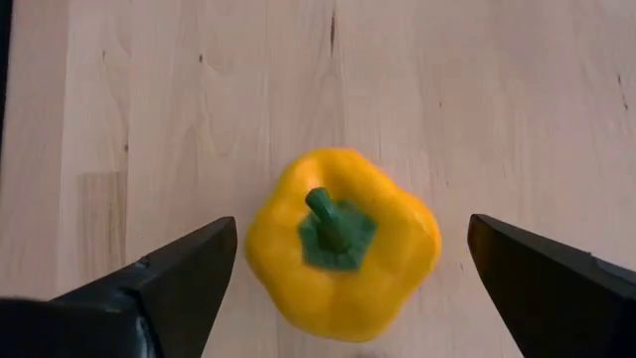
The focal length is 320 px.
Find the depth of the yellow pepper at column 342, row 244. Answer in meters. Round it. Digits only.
0.11

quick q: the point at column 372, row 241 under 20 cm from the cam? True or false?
True.

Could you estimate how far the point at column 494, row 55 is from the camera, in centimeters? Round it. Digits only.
19

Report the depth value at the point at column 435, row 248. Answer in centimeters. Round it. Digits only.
12

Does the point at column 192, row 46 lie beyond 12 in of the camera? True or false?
False.

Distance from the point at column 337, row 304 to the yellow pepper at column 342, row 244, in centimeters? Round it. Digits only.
2

